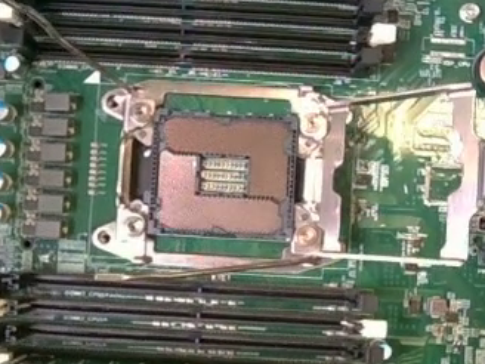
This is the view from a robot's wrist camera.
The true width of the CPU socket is 0.058m.
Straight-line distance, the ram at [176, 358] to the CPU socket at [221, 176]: 0.076m.
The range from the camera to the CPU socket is 0.241m.
